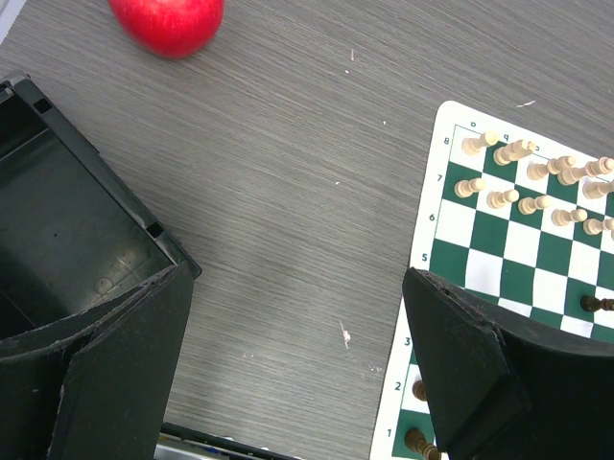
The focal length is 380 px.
<question>I need the distance between the fingertips and the dark brown pawn at pixel x=591, y=304. Answer in centimeters. Format: JSON</question>
<answer>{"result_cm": 34.2}</answer>
<question>For the board at pixel x=531, y=265, what's the left/right correction for the gripper? Answer in centimeters. Format: JSON Positive means left.</question>
<answer>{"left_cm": -21.5}</answer>
<question>How far does the hand need to go straight ahead to be even with the board at pixel x=531, y=265? Answer in centimeters. Format: JSON</question>
<answer>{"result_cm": 11.7}</answer>
